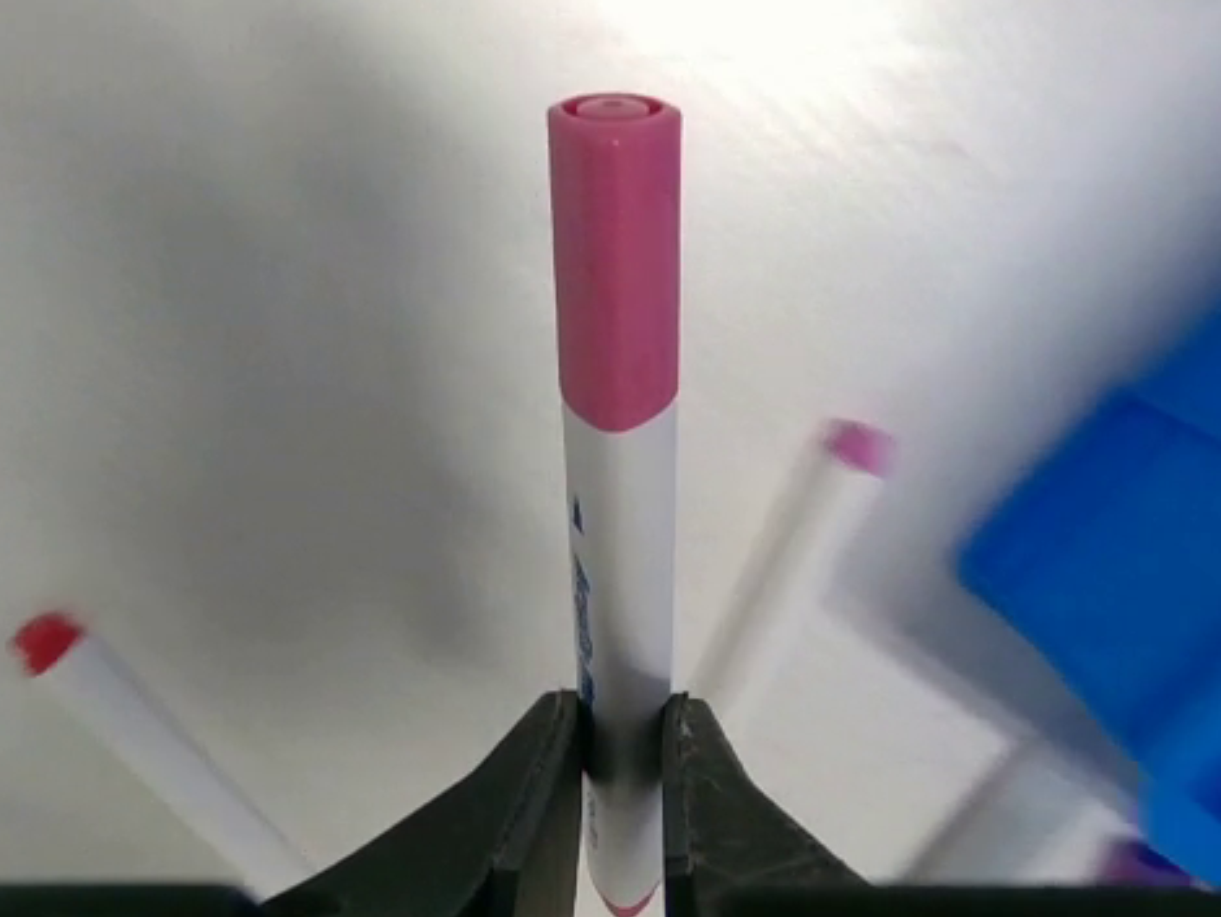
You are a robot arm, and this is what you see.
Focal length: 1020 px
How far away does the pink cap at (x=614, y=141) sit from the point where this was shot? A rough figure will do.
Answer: Approximately 9 centimeters.
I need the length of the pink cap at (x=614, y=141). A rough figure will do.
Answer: around 3 centimeters
